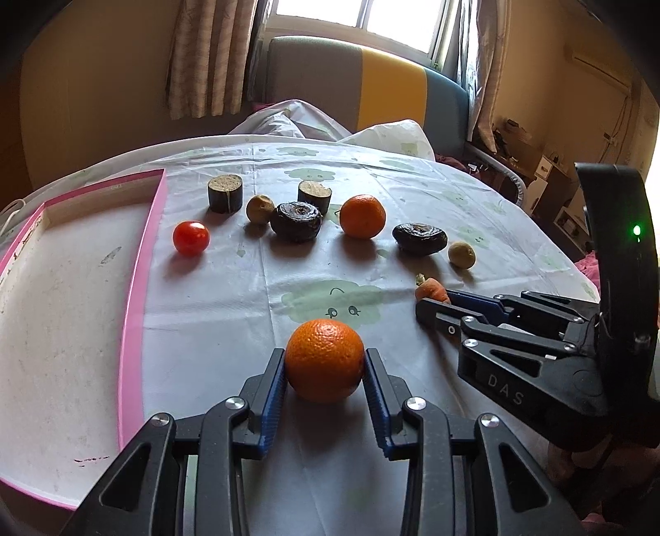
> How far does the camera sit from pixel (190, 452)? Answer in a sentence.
The camera sees pixel (190, 452) at a depth of 0.06m.
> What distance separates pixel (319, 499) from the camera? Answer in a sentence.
The distance from the camera to pixel (319, 499) comes out to 0.08m.
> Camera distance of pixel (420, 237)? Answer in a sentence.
Relative to the camera, pixel (420, 237) sits at a depth of 0.20m.
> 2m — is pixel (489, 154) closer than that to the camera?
yes
